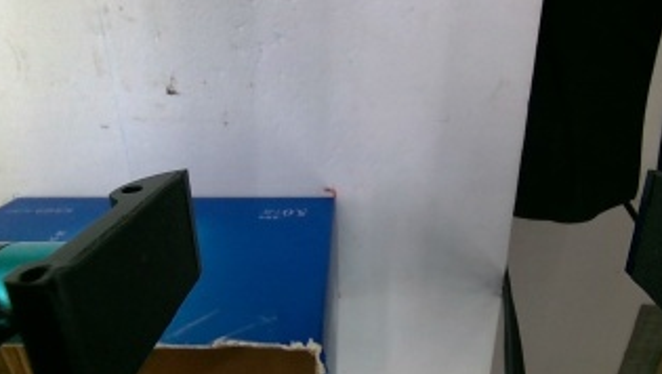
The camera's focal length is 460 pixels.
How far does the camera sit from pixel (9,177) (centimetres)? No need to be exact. Its depth is about 36 cm.
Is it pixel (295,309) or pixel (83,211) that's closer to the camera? Looks like pixel (295,309).
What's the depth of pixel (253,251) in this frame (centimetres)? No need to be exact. The camera is 28 cm from pixel (253,251).
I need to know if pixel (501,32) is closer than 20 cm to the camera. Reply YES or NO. NO
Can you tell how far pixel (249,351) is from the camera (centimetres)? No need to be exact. Roughly 22 cm.
